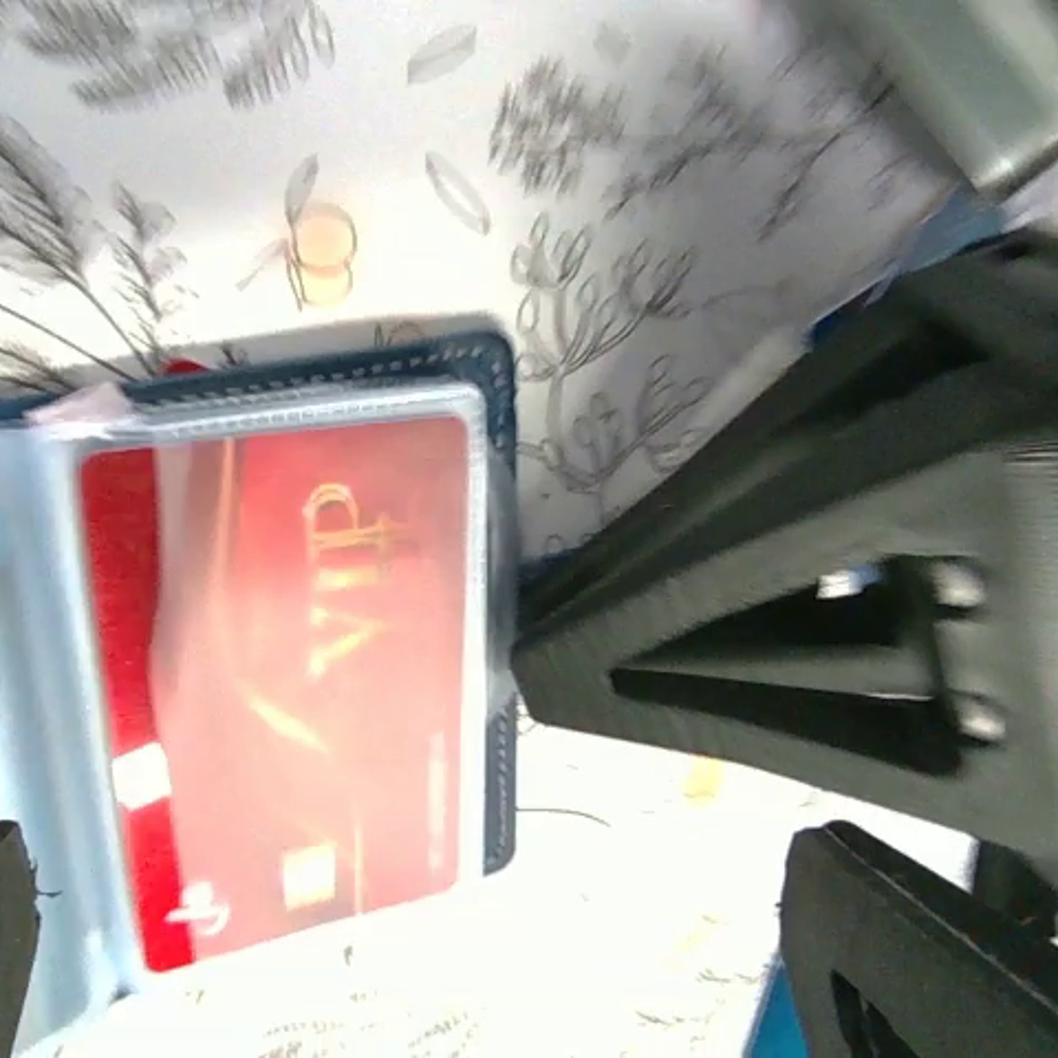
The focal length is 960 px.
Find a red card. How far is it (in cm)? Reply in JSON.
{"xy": [283, 684], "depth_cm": 14.0}
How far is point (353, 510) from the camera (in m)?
0.135
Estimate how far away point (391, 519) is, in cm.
13.8
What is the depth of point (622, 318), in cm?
15.7
